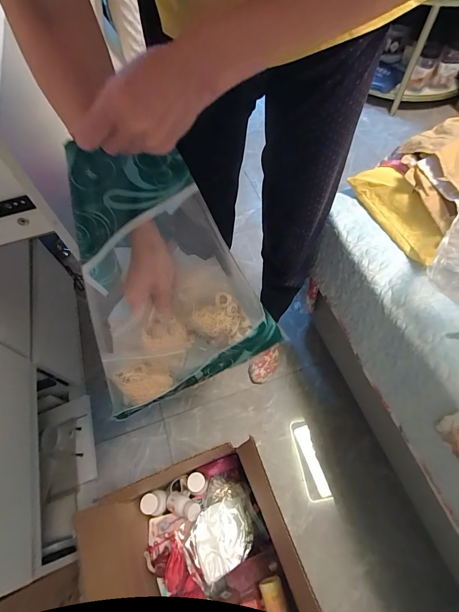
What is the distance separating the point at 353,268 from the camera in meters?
0.576

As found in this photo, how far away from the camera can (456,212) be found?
479 mm

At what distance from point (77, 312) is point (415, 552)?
1137 millimetres

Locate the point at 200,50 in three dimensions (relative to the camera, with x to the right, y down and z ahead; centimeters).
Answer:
(-2.3, -20.1, 24.3)

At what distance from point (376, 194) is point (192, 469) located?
0.713 meters

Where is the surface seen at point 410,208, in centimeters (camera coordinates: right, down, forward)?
(31.7, -17.1, 54.0)

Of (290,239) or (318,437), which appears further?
(318,437)

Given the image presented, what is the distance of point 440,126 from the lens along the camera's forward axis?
1.898 feet

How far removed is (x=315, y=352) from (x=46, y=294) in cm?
81.2

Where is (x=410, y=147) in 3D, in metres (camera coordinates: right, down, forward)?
(0.336, -0.294, 0.574)

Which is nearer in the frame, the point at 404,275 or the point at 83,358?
the point at 404,275

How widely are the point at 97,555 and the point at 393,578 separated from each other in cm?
63.4

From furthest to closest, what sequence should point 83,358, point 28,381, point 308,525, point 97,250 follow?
point 83,358, point 308,525, point 28,381, point 97,250

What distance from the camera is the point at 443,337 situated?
467mm

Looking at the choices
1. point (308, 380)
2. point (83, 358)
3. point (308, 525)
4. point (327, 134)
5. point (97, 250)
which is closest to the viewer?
point (97, 250)

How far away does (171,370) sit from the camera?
46.4cm

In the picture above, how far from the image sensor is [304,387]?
36.52 inches

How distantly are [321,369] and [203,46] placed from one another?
2.797 feet

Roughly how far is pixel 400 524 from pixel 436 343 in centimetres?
48.4

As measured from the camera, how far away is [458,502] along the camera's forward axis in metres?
0.484

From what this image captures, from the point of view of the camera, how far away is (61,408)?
0.855 m

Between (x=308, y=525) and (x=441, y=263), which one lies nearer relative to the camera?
(x=441, y=263)

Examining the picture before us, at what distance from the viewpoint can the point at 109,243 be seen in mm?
333
